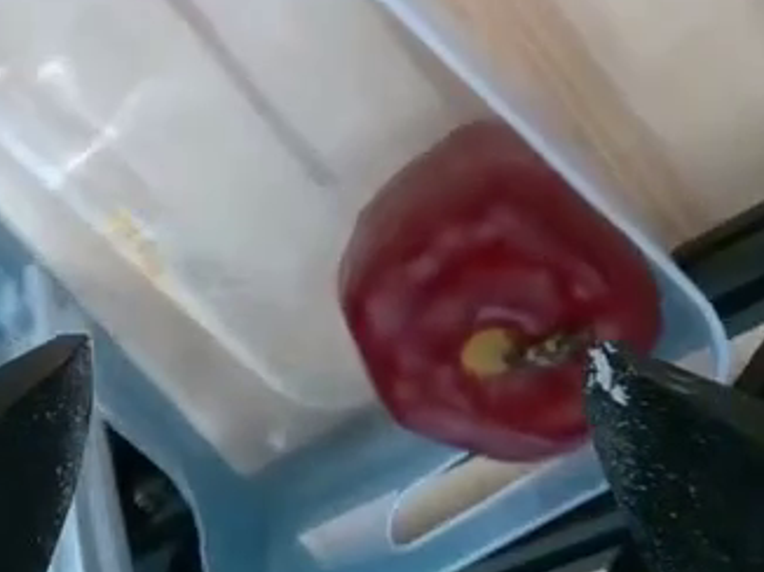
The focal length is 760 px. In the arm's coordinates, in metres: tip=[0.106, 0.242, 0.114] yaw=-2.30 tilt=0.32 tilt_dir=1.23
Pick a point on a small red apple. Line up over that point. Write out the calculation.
Small red apple: pixel (498, 294)
Where the gripper would land: (394, 242)
Error right in the image ≈ 0.020 m
Error up in the image ≈ -0.003 m
Image right, in the arm's axes = (cos(yaw), sin(yaw)) = (cos(-2.30), sin(-2.30)) = (-0.666, -0.746)
Image up, in the arm's axes = (-sin(yaw), cos(yaw)) = (0.746, -0.666)
Move = error right × image right + error up × image up = 0.020 × (-0.666, -0.746) + (-0.003) × (0.746, -0.666) = (-0.016, -0.013) m
Target = tip + move = (0.106, 0.242) + (-0.016, -0.013) = (0.090, 0.229) m
Length of the move = √((-0.016)² + (-0.013)²) = 0.021 m
Lined up before moving (within 0.02 m)? 0.021 ≥ 0.02, so no
